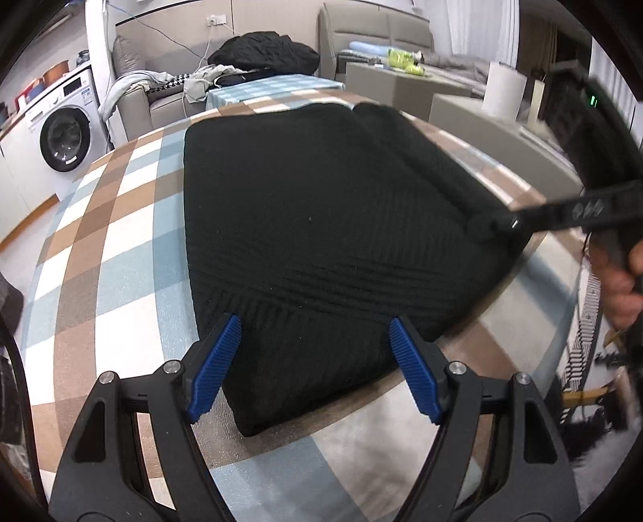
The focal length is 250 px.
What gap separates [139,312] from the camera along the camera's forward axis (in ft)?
0.49

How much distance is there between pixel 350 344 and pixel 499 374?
0.10m

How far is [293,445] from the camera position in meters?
0.10

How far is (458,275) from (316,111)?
11.34 inches

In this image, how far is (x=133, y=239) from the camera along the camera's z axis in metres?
0.20

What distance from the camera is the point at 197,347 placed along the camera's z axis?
84 millimetres

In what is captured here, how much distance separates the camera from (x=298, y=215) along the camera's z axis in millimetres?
184

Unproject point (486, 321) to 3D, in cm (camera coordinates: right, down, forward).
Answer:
(12.0, 4.7, 13.9)

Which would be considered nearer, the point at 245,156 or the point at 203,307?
the point at 203,307

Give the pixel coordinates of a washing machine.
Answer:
(64, 137)

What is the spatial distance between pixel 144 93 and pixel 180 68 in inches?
23.03

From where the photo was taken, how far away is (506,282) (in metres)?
0.16

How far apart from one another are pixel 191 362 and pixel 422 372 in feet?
0.27

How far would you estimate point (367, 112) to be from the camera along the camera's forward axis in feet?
1.07

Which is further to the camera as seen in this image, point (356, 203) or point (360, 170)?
point (360, 170)

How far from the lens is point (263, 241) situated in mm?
166

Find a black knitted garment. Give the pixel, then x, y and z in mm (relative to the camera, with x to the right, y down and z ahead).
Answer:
(322, 225), at (6, -21, 177)

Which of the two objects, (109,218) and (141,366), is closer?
(141,366)

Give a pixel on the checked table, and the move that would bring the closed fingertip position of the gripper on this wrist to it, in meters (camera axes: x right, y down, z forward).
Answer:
[117,257], offset (-0.187, -0.032, 0.054)

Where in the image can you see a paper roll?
(502, 96)

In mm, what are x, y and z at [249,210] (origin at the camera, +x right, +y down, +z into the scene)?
(-49, -34, 188)
